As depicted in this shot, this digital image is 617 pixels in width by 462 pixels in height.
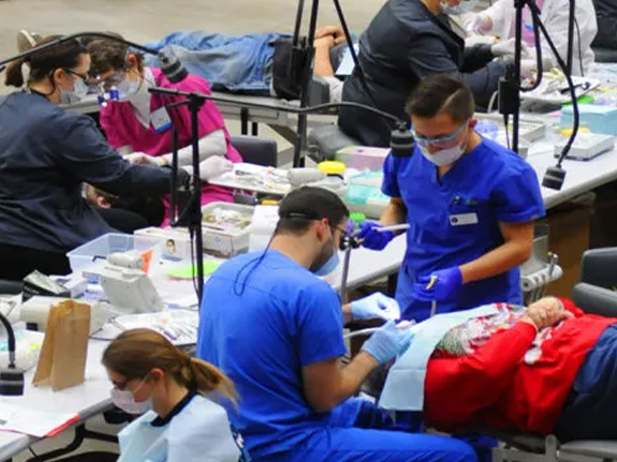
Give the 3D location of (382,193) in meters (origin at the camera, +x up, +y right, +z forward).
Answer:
(0.12, 0.25, 11.20)

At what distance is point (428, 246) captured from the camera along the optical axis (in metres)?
9.99

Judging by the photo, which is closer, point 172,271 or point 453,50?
point 172,271

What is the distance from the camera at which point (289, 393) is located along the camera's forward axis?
328 inches

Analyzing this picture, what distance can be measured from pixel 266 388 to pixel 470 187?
1.64 metres

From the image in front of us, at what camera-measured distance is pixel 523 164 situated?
384 inches

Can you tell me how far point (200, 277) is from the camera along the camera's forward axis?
9483 mm

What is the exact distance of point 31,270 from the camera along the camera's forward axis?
37.5 feet

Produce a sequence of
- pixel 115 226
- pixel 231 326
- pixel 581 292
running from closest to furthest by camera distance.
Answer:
pixel 231 326, pixel 581 292, pixel 115 226

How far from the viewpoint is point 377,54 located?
13206 mm

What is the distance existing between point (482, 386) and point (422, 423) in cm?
43

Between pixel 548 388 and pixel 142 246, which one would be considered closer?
pixel 548 388

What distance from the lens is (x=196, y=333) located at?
31.0 ft

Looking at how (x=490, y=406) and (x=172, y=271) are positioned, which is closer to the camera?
(x=490, y=406)

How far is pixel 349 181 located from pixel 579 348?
3565 millimetres

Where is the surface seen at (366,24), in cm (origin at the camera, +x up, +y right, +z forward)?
(146, 41, 2374)

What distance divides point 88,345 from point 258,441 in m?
1.20

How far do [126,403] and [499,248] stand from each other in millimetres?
2155

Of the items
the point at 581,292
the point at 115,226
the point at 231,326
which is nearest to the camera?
the point at 231,326

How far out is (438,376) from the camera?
8694 millimetres

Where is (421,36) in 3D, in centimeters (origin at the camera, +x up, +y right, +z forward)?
(74, 43, 1286)

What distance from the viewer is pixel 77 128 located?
36.8 ft

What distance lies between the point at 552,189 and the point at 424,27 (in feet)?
4.23
